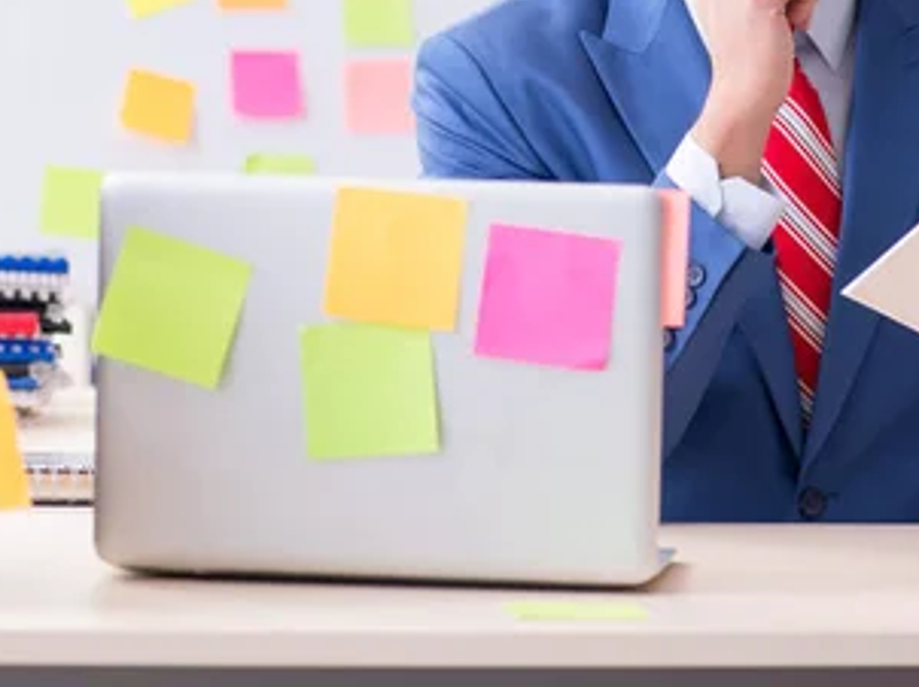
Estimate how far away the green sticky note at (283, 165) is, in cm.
594.7
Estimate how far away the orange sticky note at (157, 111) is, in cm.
588.0
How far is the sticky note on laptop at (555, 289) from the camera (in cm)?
234.9
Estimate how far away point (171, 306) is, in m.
2.385
